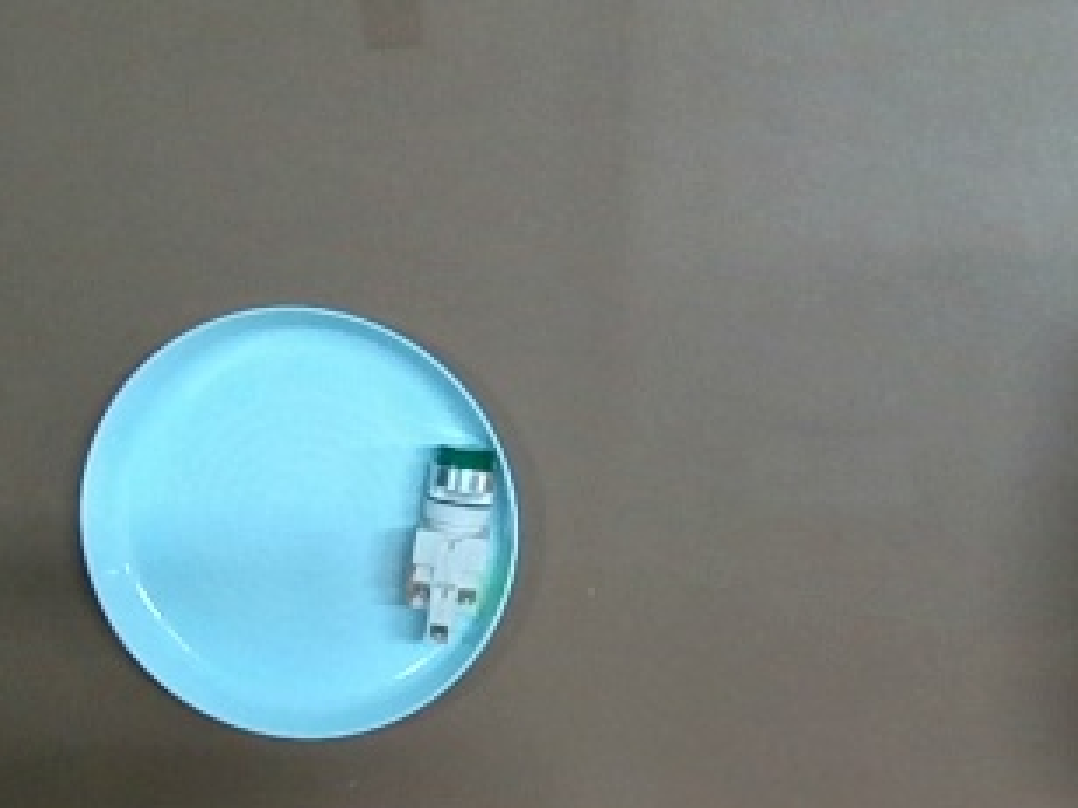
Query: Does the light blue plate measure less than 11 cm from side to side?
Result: no
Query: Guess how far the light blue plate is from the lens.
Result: 58.1 cm
